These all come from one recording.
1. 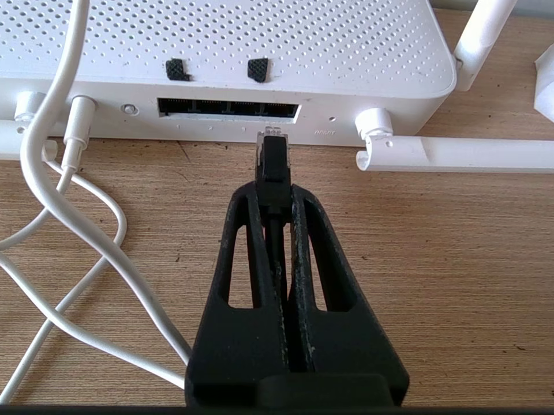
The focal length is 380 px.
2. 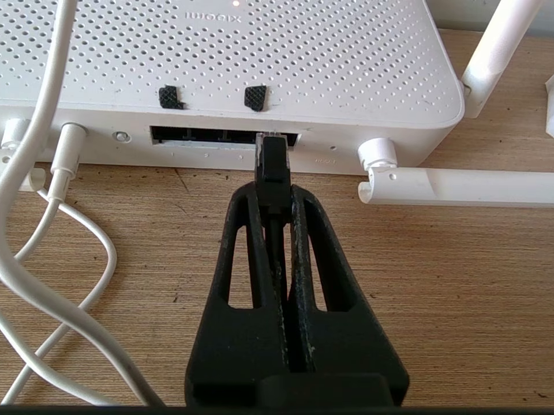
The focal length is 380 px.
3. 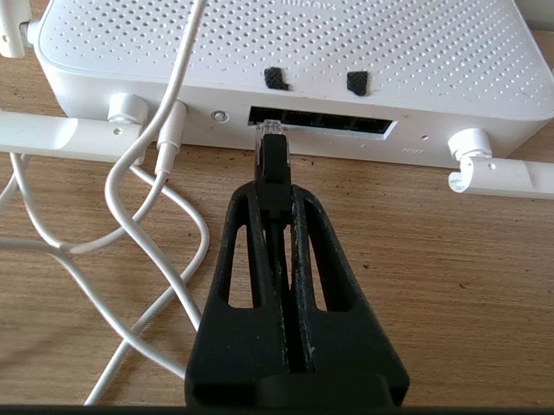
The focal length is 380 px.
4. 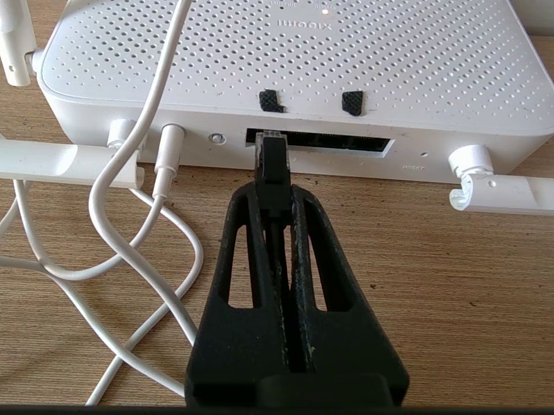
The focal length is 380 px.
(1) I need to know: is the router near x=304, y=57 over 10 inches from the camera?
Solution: No.
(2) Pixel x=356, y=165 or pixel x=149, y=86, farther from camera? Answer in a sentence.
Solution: In this photo, of pixel x=356, y=165 and pixel x=149, y=86, the more distant one is pixel x=356, y=165.
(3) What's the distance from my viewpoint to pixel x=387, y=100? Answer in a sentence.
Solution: The distance from the camera to pixel x=387, y=100 is 5.7 inches.
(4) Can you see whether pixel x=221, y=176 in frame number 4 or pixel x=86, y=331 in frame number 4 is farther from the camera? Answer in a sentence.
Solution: Between pixel x=221, y=176 in frame number 4 and pixel x=86, y=331 in frame number 4, the greater distance from the camera belongs to pixel x=221, y=176 in frame number 4.
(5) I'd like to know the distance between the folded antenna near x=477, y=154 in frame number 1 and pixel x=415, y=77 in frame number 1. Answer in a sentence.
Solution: The 3D distance between the folded antenna near x=477, y=154 in frame number 1 and pixel x=415, y=77 in frame number 1 comes to 1.5 inches.
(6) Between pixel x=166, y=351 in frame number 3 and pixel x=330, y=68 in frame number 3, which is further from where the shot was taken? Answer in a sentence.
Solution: Of pixel x=330, y=68 in frame number 3 and pixel x=166, y=351 in frame number 3, the camera is farther from pixel x=330, y=68 in frame number 3.
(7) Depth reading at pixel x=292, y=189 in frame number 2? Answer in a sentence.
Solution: The picture puts pixel x=292, y=189 in frame number 2 at a depth of 4.7 inches.
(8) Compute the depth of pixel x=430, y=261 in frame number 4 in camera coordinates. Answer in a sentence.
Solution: Pixel x=430, y=261 in frame number 4 lies at roughly 5.9 inches from the camera.
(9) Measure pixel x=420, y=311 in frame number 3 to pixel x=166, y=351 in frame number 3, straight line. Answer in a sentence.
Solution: The direct distance between pixel x=420, y=311 in frame number 3 and pixel x=166, y=351 in frame number 3 works out to 3.5 inches.
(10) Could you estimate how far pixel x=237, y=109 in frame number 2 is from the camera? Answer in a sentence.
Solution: Relative to the camera, pixel x=237, y=109 in frame number 2 sits at a depth of 5.2 inches.
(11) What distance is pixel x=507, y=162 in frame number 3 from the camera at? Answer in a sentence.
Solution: The distance between the lens and pixel x=507, y=162 in frame number 3 is 5.7 inches.
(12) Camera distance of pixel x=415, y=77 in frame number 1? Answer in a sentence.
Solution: From the lens, pixel x=415, y=77 in frame number 1 is about 6.2 inches away.
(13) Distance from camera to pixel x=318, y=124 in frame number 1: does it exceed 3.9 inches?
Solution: Yes.
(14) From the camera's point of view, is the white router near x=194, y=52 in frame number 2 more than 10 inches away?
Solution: No.
